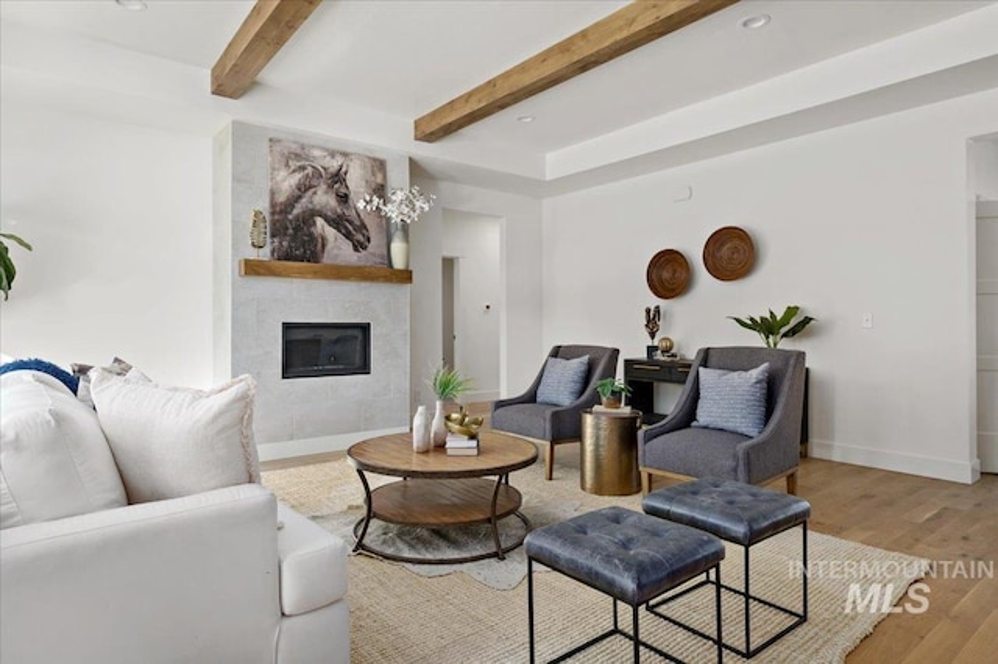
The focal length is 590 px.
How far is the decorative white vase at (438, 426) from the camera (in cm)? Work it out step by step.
Edges: (439, 399), (438, 447)
Real size ≈ 25.3 cm
Size in pixels = √((439 − 438)² + (447 − 399)²) = 48 px
Distance = focal length × real size / size in pixels = 590 × 25.3 / 48 = 311.0 cm
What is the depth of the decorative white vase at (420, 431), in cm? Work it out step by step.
Edges: (420, 405), (422, 453)
Real size ≈ 24.5 cm
Size in pixels = √((422 − 420)² + (453 − 405)²) = 48 px
Distance = focal length × real size / size in pixels = 590 × 24.5 / 48 = 301.1 cm
